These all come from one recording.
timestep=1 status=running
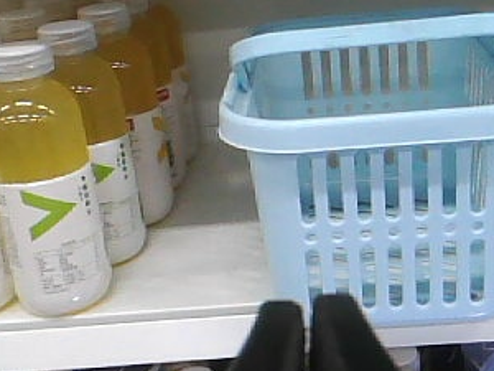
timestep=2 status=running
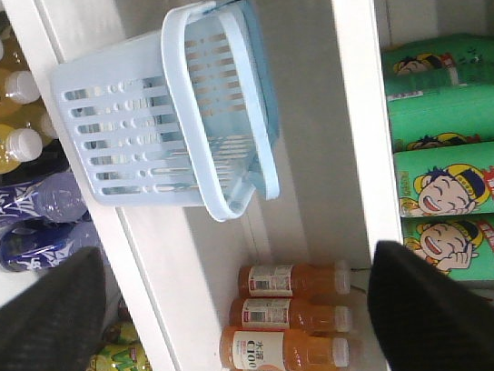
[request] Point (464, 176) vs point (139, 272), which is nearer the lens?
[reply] Going with point (464, 176).
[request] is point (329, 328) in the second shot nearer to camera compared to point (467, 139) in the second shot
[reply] No.
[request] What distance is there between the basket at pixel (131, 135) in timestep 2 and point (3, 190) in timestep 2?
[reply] Approximately 12.9 in.
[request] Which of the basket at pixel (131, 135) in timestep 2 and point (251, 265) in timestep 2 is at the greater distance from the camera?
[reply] Point (251, 265) in timestep 2 lies farther out.
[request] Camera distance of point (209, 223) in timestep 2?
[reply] It's roughly 30.0 in from the lens.
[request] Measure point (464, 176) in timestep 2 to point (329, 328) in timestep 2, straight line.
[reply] Close to 15.6 in.
